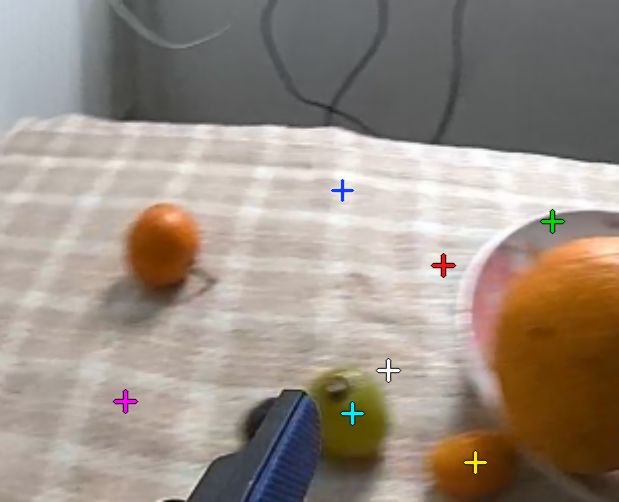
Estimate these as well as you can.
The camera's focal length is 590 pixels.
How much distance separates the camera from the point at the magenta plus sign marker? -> 0.225 m
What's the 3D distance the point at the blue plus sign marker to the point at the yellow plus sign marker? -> 0.188 m
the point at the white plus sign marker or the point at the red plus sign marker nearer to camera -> the point at the white plus sign marker
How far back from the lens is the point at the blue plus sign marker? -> 0.336 m
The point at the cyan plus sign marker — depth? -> 0.196 m
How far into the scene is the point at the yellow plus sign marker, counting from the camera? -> 0.184 m
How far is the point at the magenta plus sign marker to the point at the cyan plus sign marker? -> 0.094 m
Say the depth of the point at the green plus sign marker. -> 0.265 m
